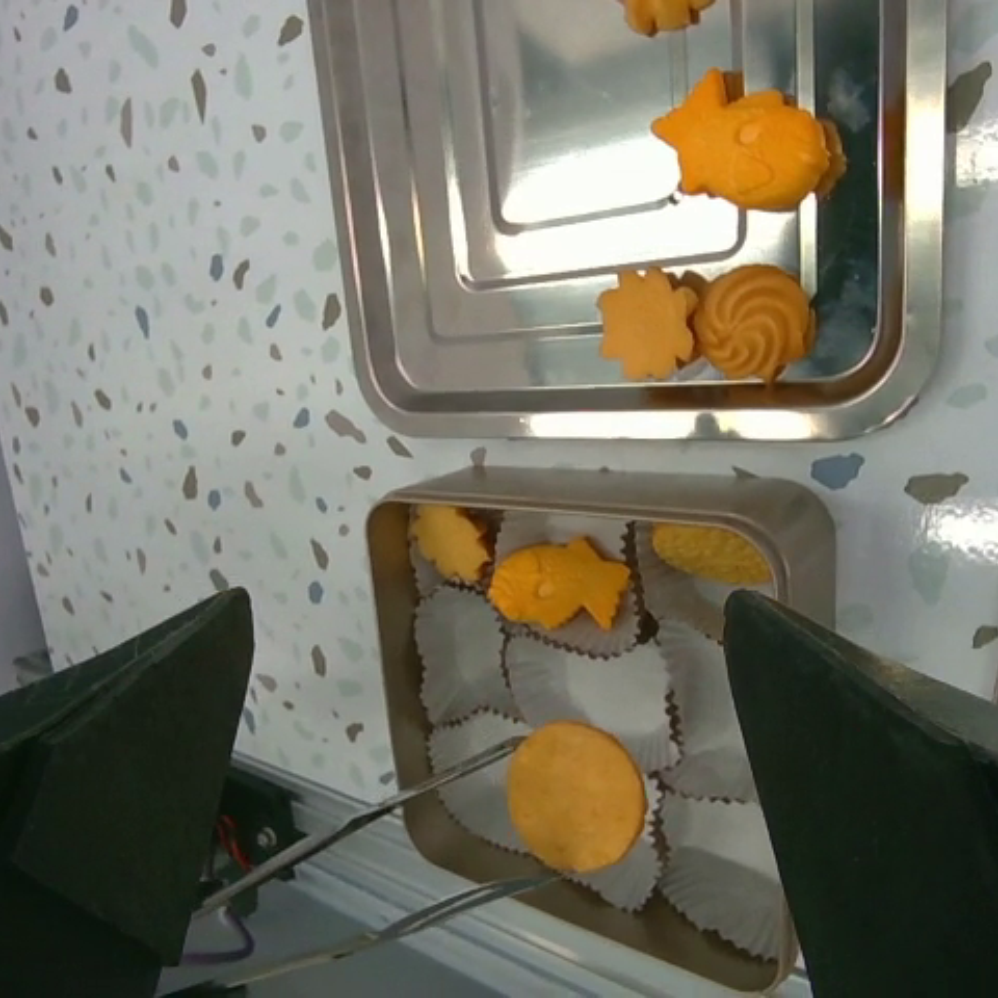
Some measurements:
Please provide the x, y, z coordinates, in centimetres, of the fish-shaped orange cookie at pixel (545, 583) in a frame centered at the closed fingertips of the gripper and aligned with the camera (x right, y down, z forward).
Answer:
(2.3, 1.2, 19.8)
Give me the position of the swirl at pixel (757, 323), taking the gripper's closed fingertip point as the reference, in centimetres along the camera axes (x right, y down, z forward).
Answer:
(9.2, -8.3, 13.2)
